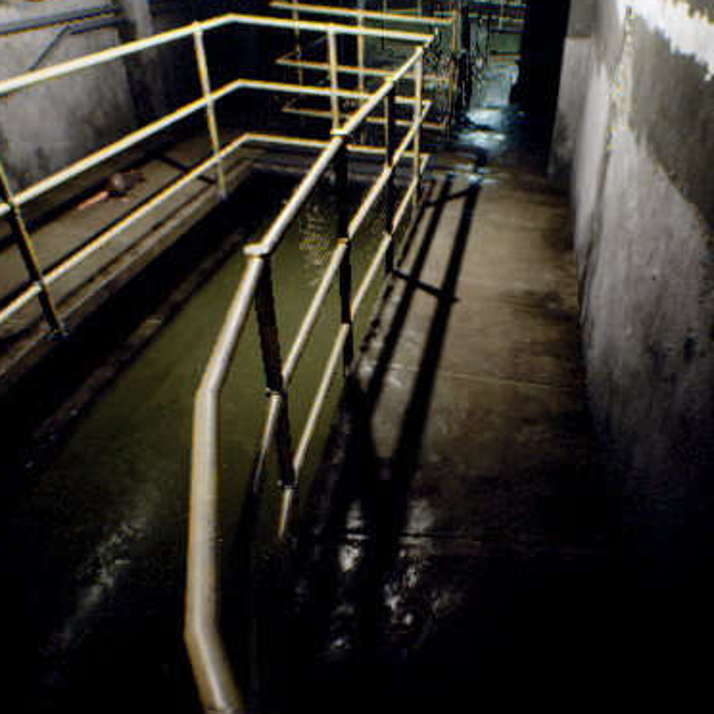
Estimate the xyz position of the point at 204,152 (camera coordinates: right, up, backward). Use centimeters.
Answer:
(-149, 204, -696)

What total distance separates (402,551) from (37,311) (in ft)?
9.57

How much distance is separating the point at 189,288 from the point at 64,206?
1.10 m

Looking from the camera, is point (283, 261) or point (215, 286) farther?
point (283, 261)

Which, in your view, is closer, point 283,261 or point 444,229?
point 444,229

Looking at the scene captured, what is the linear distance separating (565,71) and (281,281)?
3.44 m

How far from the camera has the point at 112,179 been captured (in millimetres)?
5647

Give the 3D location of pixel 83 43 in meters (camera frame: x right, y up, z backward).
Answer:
(-2.38, 2.76, -6.41)

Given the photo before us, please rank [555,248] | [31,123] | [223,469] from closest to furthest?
[223,469] → [555,248] → [31,123]

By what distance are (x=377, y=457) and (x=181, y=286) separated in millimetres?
3605

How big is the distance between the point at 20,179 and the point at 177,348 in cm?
187

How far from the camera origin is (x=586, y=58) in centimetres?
584

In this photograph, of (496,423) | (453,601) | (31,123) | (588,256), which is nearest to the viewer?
(453,601)

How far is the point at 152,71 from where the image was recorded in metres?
7.12

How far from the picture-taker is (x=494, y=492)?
2757 mm

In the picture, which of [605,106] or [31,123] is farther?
[31,123]

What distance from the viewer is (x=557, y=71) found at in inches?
435

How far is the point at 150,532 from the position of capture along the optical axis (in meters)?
3.93

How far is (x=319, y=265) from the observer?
23.2ft

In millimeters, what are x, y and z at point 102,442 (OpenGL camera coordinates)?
(-1695, -615, -4476)

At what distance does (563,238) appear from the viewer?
523 centimetres

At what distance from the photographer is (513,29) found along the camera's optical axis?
22.1 meters

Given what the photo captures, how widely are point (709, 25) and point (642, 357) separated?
1.16 m
